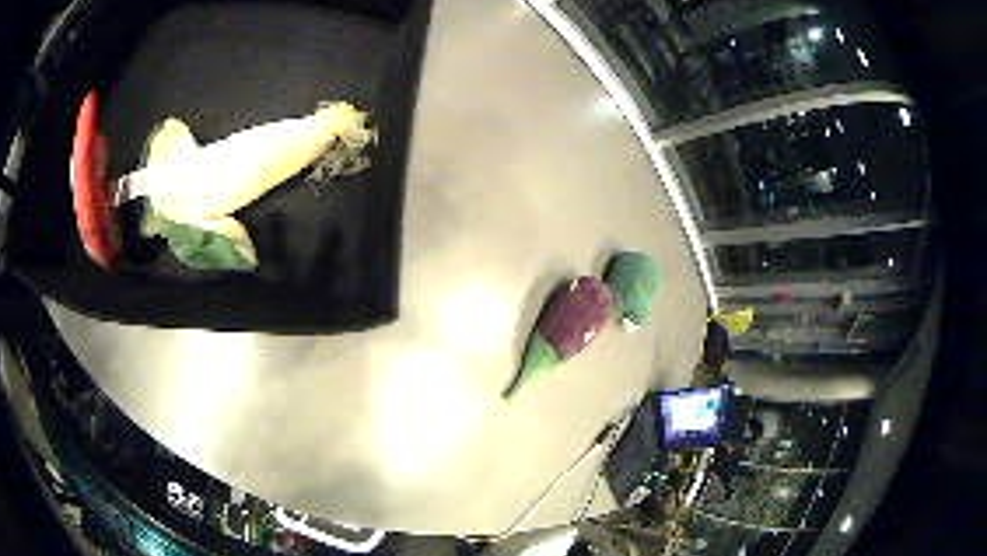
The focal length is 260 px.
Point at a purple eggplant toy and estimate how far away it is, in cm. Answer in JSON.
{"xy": [575, 312], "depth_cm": 32.9}
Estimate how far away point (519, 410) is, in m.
0.360
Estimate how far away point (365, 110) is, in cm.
25.4
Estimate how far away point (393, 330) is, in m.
0.278
